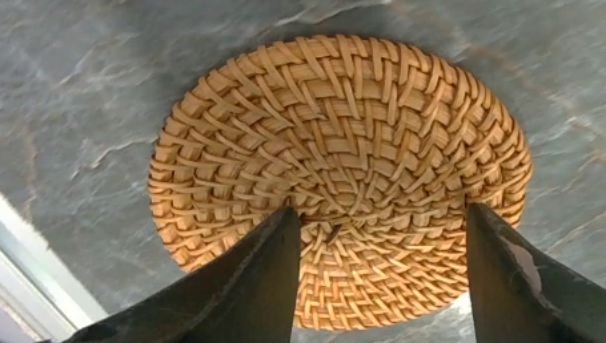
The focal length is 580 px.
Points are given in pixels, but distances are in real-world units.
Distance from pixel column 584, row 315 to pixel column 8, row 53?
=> 0.128 m
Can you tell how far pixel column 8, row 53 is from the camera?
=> 0.136 m
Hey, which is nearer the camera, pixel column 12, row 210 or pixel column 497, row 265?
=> pixel column 497, row 265
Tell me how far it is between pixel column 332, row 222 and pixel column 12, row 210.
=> 0.086 m
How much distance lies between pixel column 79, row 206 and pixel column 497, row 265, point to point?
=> 0.113 m
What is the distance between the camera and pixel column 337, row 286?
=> 0.167 m
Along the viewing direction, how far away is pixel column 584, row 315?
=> 0.074 m
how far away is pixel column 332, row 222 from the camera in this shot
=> 0.151 m
